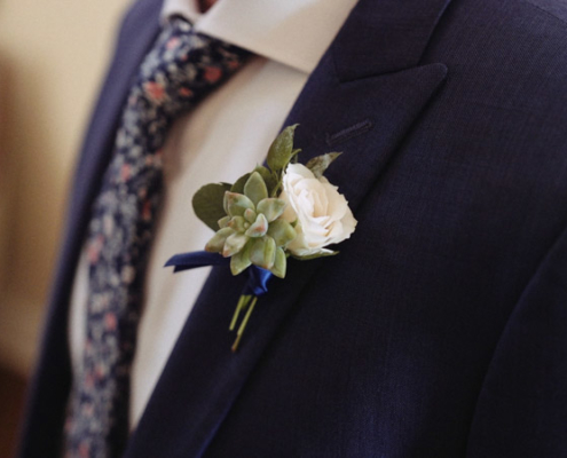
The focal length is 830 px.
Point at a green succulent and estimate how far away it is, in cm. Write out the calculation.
Position in the image: (253, 229)
Edge pixels: (250, 174), (258, 266)
Span in pixels = sqrt((258 - 250)^2 + (266 - 174)^2) = 92 px
Actual span: about 4.1 cm
Distance = focal length * actual span / span in pixels = 830 * 4.1 / 92 = 37.0 cm
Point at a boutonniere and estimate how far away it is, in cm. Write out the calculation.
Position in the image: (269, 221)
Edge pixels: (175, 269), (338, 155)
Span in pixels = sqrt((338 - 175)^2 + (269 - 155)^2) = 199 px
Actual span: about 9.0 cm
Distance = focal length * actual span / span in pixels = 830 * 9.0 / 199 = 37.5 cm
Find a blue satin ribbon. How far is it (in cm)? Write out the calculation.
Position in the image: (218, 260)
Edge pixels: (170, 258), (267, 282)
Span in pixels = sqrt((267 - 170)^2 + (282 - 258)^2) = 100 px
Actual span: about 4.9 cm
Distance = focal length * actual span / span in pixels = 830 * 4.9 / 100 = 40.7 cm
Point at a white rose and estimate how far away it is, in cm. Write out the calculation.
Position in the image: (314, 212)
Edge pixels: (294, 164), (331, 252)
Span in pixels = sqrt((331 - 294)^2 + (252 - 164)^2) = 95 px
Actual span: about 4.3 cm
Distance = focal length * actual span / span in pixels = 830 * 4.3 / 95 = 37.6 cm
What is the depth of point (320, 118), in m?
0.437
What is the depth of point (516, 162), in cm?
39.3
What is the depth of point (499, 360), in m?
0.390
